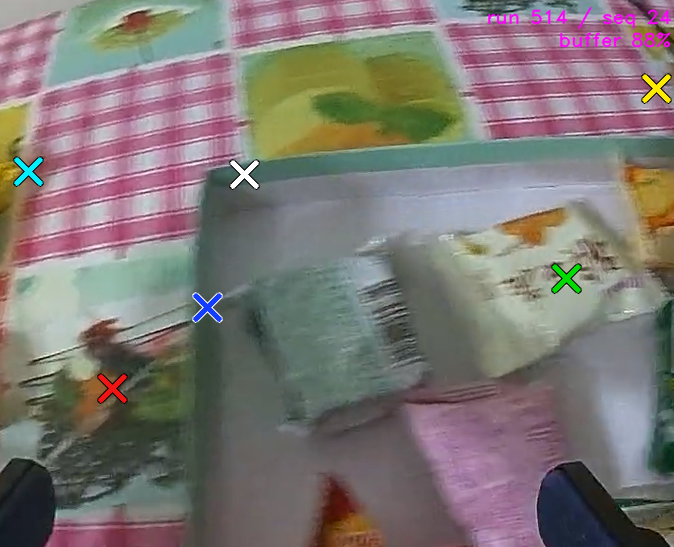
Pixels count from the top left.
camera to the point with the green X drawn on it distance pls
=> Approx. 21.8 cm
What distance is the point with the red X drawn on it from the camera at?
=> Approx. 23.0 cm
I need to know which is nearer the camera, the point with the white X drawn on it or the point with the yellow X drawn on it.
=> The point with the white X drawn on it
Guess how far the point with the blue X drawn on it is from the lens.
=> Approx. 22.3 cm
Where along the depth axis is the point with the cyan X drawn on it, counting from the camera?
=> Approx. 28.7 cm
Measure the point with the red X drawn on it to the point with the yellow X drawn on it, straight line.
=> Approx. 32.8 cm
